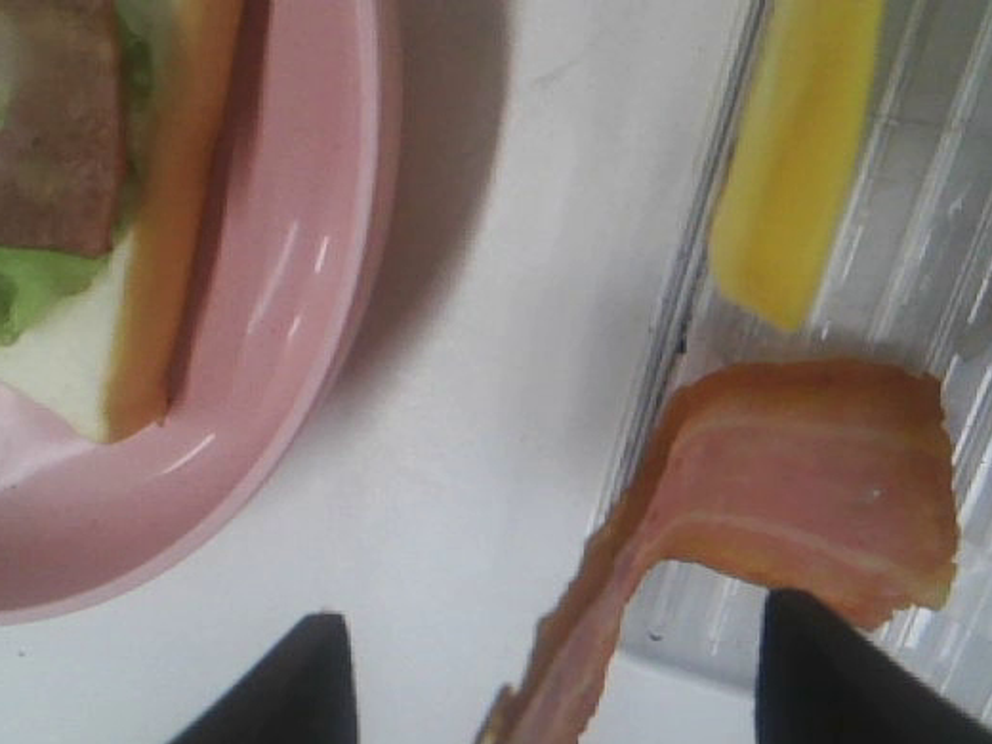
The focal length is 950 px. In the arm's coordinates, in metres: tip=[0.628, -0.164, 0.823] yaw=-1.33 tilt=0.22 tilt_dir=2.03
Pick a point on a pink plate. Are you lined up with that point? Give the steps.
Pink plate: pixel (48, 523)
Where the gripper would land: (539, 671)
Error right in the image ≈ -0.114 m
Error up in the image ≈ -0.024 m, after correcting for the viewing angle (in raw pixels, the point is above the landing spot)
Image right, in the arm's axes = (cos(yaw), sin(yaw)) = (cos(-1.33), sin(-1.33)) = (0.238, -0.971)
Image up, in the arm's axes = (-sin(yaw), cos(yaw)) = (0.971, 0.238)
Move = error right × image right + error up × image up = -0.114 × (0.238, -0.971) + (-0.024) × (0.971, 0.238) = (-0.050, 0.105) m
Target = tip + move = (0.628, -0.164) + (-0.050, 0.105) = (0.578, -0.059) m
Distance to move = √((-0.050)² + 0.105²) = 0.116 m
Lined up (within 0.02 m)? 0.116 ≥ 0.02, so no
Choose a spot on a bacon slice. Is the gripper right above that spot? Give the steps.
Bacon slice: pixel (798, 475)
Where the gripper would land: (539, 671)
Error right in the image ≈ 0.035 m
Error up in the image ≈ 0.000 m
Image right, in the arm's axes = (cos(yaw), sin(yaw)) = (cos(-1.33), sin(-1.33)) = (0.238, -0.971)
Image up, in the arm's axes = (-sin(yaw), cos(yaw)) = (0.971, 0.238)
Move = error right × image right + error up × image up = 0.035 × (0.238, -0.971) + 0.000 × (0.971, 0.238) = (0.008, -0.034) m
Target = tip + move = (0.628, -0.164) + (0.008, -0.034) = (0.636, -0.198) m
Distance to move = √(0.008² + (-0.034)²) = 0.035 m
Lined up (within 0.02 m)? 0.035 ≥ 0.02, so no
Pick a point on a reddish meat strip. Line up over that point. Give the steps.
Reddish meat strip: pixel (27, 161)
Where the gripper would land: (539, 671)
Error right in the image ≈ -0.092 m
Error up in the image ≈ 0.052 m
Image right, in the arm's axes = (cos(yaw), sin(yaw)) = (cos(-1.33), sin(-1.33)) = (0.238, -0.971)
Image up, in the arm's axes = (-sin(yaw), cos(yaw)) = (0.971, 0.238)
Move = error right × image right + error up × image up = -0.092 × (0.238, -0.971) + 0.052 × (0.971, 0.238) = (0.029, 0.102) m
Target = tip + move = (0.628, -0.164) + (0.029, 0.102) = (0.657, -0.062) m
Distance to move = √(0.029² + 0.102²) = 0.106 m
Lined up already (within 0.02 m)? 0.106 ≥ 0.02, so no
